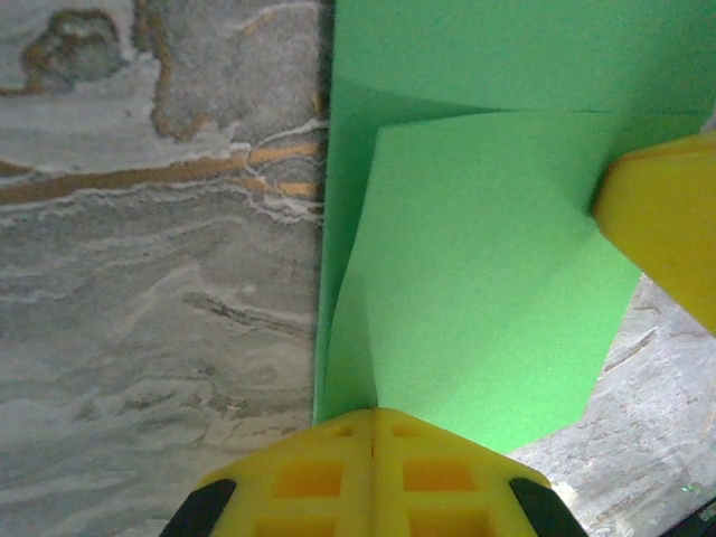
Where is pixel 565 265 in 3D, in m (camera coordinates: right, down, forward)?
(0.047, -0.001, 0.101)

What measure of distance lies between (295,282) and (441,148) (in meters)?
0.03

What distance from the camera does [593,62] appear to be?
0.08 metres

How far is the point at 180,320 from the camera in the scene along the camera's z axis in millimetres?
63

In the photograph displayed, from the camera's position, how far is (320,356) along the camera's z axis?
0.08 m

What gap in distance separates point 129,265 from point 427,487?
0.185ft

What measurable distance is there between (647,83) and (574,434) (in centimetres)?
11.4

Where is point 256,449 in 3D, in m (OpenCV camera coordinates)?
(-0.020, 0.033, 0.081)

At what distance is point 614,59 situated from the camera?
0.08 metres

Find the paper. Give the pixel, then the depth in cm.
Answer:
(481, 280), 8.9 cm

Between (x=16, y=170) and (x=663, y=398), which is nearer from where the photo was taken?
(x=16, y=170)

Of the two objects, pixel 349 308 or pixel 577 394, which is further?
pixel 577 394

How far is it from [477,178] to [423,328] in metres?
0.03

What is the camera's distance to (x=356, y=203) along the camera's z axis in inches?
2.64

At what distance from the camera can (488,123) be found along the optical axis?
7.3cm

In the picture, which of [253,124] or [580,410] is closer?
[253,124]

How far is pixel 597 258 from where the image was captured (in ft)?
0.35

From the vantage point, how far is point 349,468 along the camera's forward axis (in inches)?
2.60
